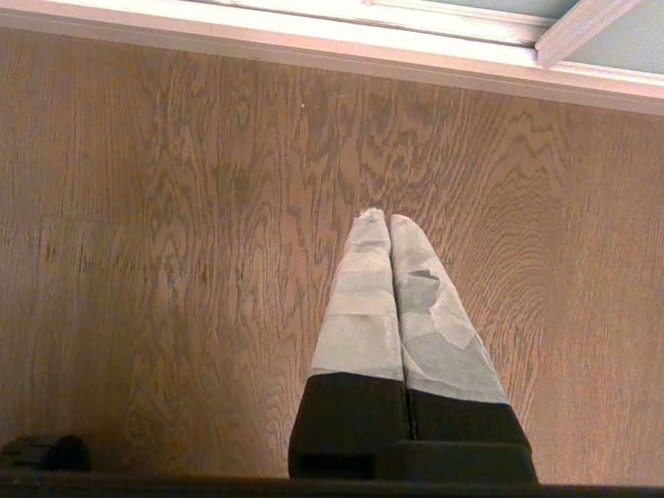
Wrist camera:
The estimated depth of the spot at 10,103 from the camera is 0.55 m.
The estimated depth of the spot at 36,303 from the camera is 0.56 m.
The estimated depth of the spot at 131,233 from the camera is 0.56 m.
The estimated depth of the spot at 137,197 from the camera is 0.56 m.
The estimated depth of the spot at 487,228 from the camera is 0.56 m.
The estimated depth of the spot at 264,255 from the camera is 0.56 m.
